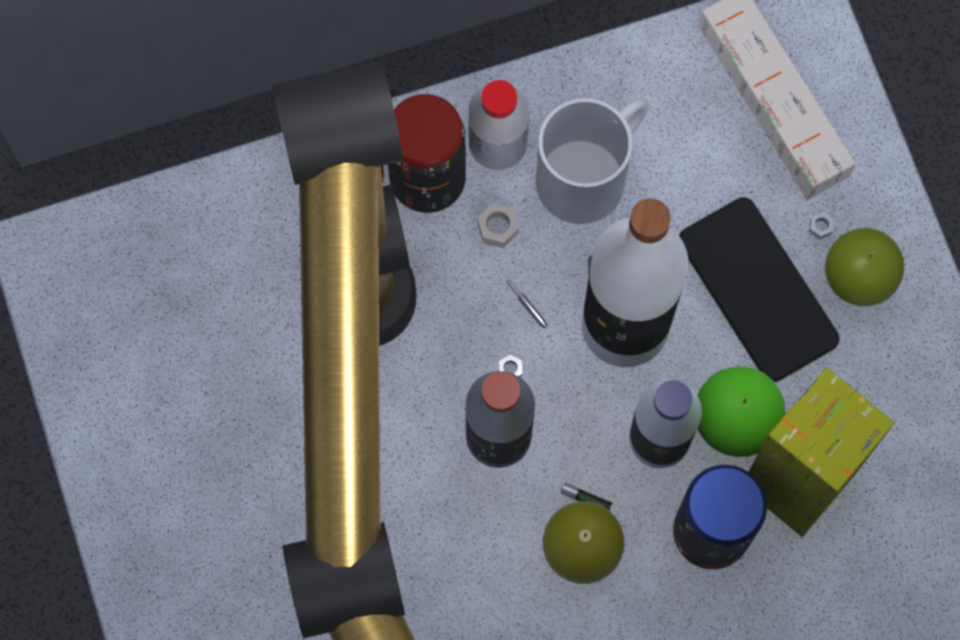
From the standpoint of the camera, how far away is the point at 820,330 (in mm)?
2030

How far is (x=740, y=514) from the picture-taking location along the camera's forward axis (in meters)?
1.87

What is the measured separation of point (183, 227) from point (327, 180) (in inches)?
20.30

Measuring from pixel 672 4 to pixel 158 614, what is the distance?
1.19m

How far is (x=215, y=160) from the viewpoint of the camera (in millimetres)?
2079

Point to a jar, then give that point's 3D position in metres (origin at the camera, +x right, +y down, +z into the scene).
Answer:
[429,154], at (-0.042, -0.136, 1.944)

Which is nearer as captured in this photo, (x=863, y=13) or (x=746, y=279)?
(x=746, y=279)

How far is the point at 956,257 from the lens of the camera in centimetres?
277.2

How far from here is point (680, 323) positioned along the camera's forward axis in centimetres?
204.0

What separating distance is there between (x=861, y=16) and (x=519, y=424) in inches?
45.10

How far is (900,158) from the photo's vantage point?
6.827ft

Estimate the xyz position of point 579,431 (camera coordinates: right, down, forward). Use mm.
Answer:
(85, 95, 2015)

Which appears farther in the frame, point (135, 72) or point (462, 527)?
point (135, 72)

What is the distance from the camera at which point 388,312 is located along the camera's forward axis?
6.581 feet

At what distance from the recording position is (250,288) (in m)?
2.05

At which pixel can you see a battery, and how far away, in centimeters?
(584, 495), 198.9 centimeters

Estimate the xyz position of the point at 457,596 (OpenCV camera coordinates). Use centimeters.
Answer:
(-1.9, 23.1, 197.7)

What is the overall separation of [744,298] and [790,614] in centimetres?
27.4

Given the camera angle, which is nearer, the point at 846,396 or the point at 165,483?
the point at 846,396
